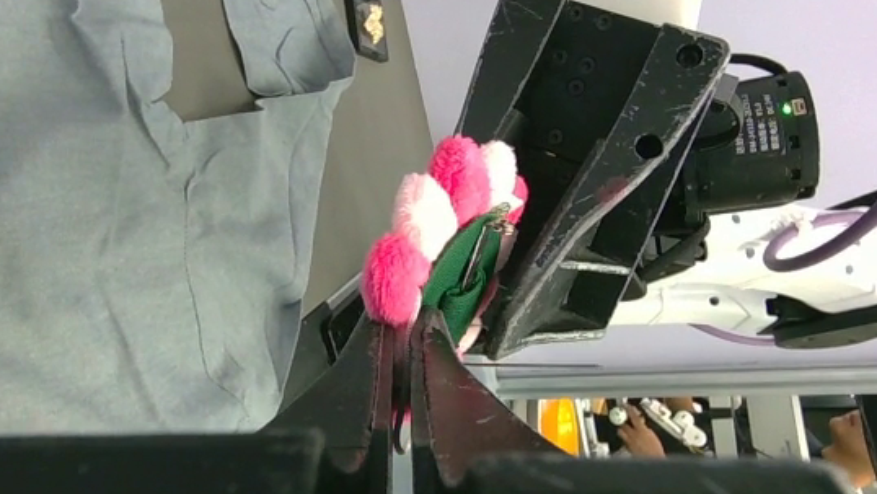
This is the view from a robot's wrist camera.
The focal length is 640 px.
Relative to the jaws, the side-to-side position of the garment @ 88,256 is 6.3 in left.
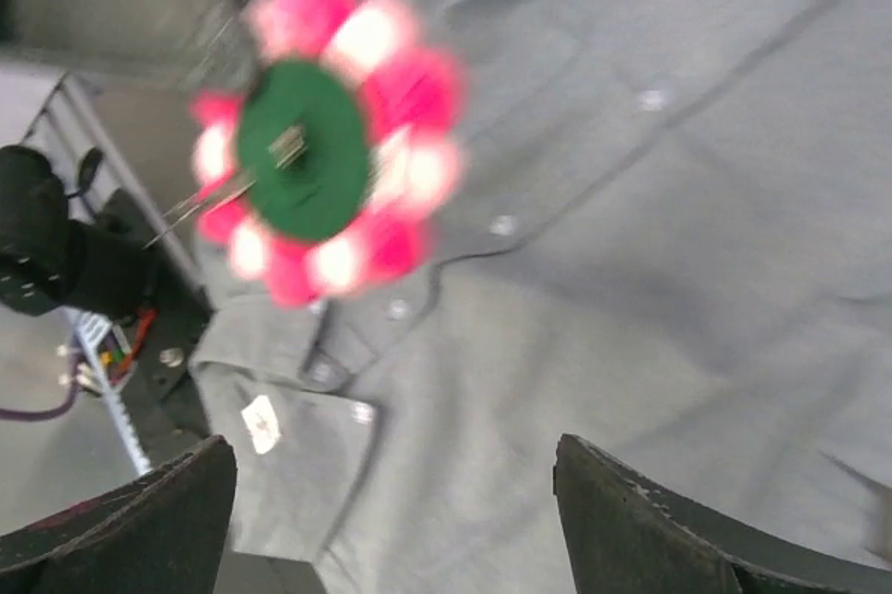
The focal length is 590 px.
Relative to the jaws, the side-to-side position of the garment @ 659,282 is 4.6 in right.
